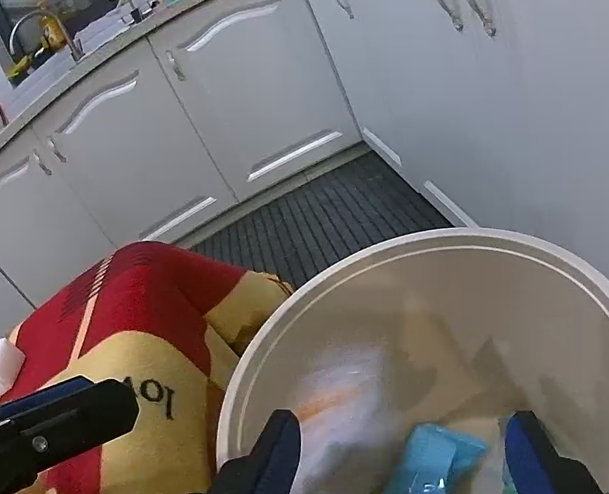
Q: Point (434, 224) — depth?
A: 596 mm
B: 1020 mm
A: B
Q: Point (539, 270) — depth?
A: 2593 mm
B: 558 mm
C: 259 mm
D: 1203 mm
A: C
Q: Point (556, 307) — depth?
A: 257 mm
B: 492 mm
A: A
